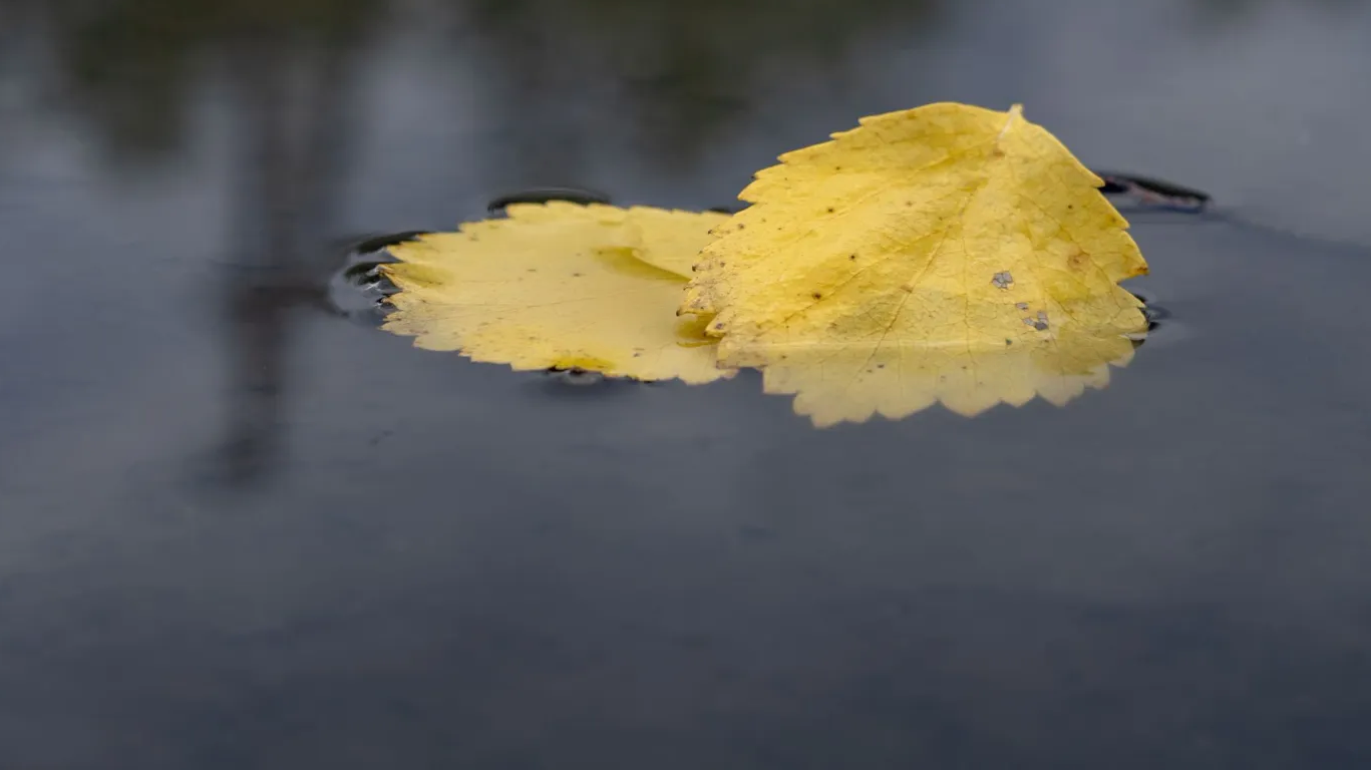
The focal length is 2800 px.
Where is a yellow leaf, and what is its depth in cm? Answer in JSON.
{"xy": [923, 270], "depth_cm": 25.9}
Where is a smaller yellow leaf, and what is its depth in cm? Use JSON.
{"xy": [559, 291], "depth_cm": 26.5}
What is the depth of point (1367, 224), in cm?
28.1
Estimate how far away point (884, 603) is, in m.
0.220
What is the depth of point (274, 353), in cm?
25.4
